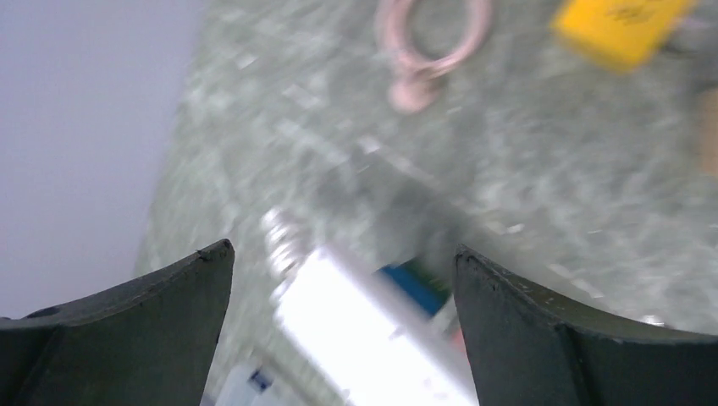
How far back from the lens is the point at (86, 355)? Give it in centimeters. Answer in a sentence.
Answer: The range from the camera to the point at (86, 355) is 6.8 cm.
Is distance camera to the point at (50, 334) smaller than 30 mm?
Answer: No.
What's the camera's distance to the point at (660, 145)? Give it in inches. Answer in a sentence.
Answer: The depth of the point at (660, 145) is 10.7 in.
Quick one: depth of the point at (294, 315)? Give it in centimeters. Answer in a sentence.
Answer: The point at (294, 315) sits 27.7 cm from the camera.
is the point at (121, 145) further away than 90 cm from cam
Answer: No.
